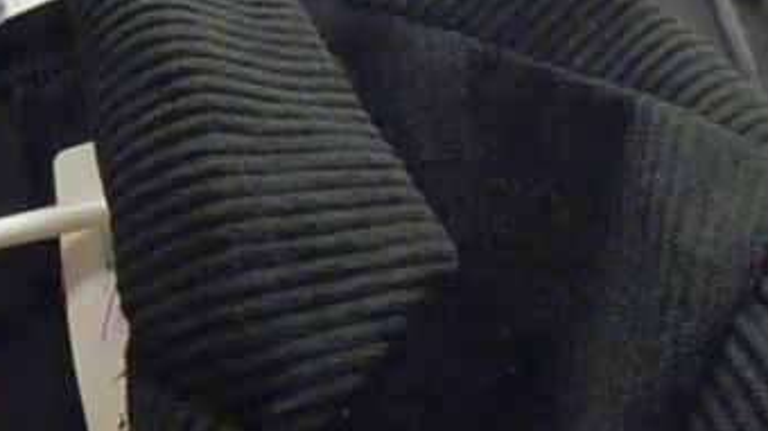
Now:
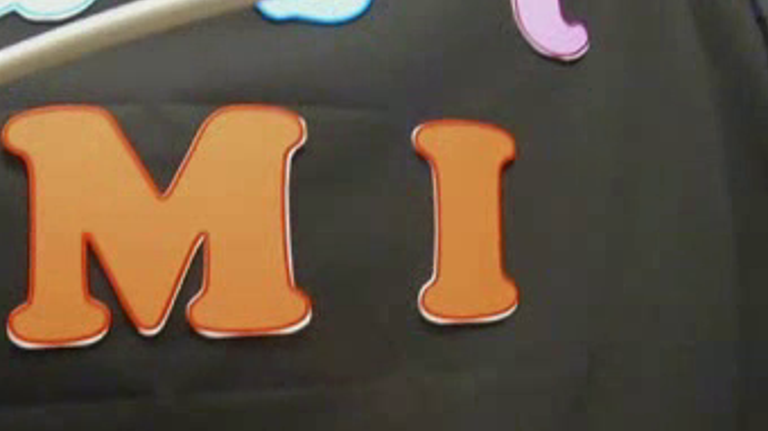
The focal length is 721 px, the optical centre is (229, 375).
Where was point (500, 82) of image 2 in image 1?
hidden
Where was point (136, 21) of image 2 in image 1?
moved
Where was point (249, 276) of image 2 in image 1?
hidden
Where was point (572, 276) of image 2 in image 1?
hidden
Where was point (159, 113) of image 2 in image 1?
hidden
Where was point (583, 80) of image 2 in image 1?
hidden
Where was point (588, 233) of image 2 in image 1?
hidden
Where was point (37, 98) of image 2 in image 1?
hidden
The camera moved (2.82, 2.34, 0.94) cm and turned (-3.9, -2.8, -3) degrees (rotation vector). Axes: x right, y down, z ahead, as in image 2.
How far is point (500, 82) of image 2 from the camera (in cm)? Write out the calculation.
In image 1: hidden, so can't triangulate
Depth by eye ~ 100.6 cm
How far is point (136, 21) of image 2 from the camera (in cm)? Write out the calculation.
In image 1: it moved, so can't triangulate
Depth by eye ~ 14.5 cm
